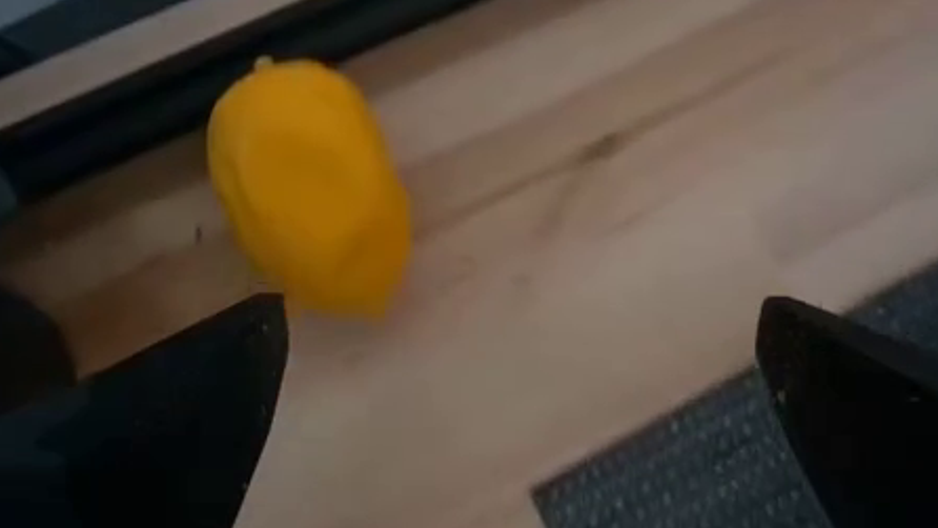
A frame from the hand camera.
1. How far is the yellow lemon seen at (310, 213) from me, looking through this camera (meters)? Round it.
0.18 m
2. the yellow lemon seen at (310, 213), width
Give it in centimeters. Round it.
5 cm
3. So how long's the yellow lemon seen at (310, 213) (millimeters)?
79 mm
